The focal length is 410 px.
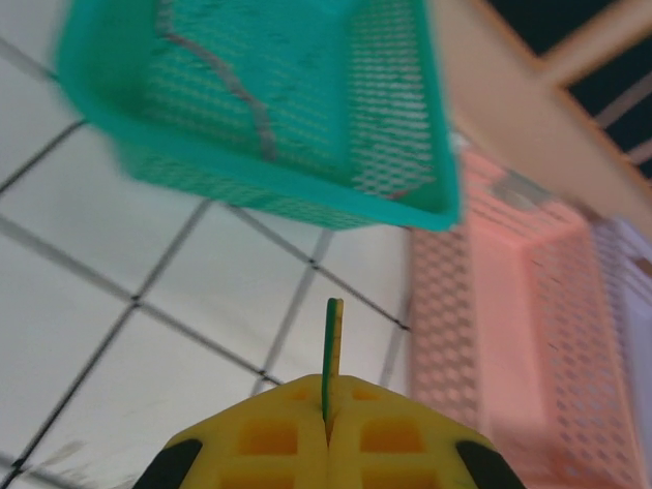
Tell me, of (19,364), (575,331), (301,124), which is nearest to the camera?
(19,364)

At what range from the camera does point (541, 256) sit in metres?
0.493

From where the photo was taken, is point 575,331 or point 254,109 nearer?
point 254,109

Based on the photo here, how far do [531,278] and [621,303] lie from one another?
93 millimetres

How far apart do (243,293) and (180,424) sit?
9.6 centimetres

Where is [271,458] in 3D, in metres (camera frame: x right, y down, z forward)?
(-0.008, 0.032, 0.060)

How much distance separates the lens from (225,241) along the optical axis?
1.005ft

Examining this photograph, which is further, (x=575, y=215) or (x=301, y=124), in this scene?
(x=575, y=215)

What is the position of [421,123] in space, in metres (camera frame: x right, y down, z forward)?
(0.080, -0.101, 0.342)

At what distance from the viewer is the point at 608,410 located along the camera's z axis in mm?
388

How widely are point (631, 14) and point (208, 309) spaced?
1.647 feet

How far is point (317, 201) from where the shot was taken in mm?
233

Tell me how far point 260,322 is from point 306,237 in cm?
8.6

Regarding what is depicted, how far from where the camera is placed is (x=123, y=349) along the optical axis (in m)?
0.245

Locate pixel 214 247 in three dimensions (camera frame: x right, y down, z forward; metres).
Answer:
(-0.082, 0.002, 0.300)

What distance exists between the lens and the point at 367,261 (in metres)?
0.377

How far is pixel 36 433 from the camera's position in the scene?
0.210 metres

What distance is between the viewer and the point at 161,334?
26.0 centimetres

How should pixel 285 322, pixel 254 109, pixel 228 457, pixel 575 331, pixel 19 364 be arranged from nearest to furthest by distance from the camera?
pixel 228 457
pixel 19 364
pixel 285 322
pixel 254 109
pixel 575 331

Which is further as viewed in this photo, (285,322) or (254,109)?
(254,109)

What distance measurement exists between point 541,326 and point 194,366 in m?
0.389

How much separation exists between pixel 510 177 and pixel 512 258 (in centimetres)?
13.5

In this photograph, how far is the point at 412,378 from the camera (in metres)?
0.349
